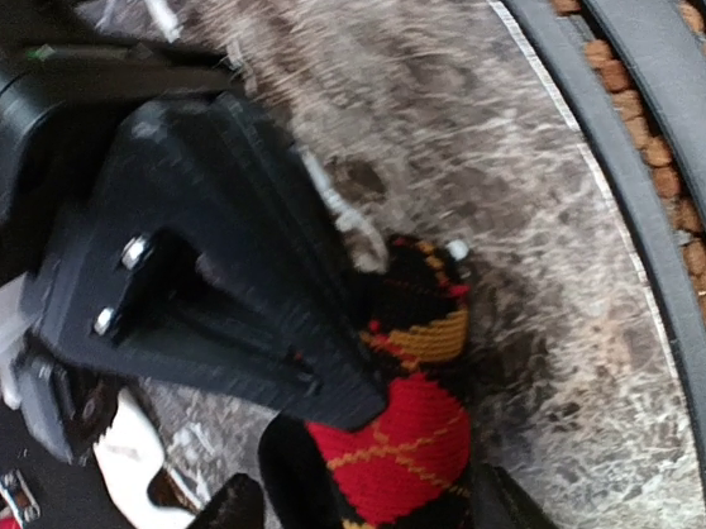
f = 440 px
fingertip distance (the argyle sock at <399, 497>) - 0.8 cm.
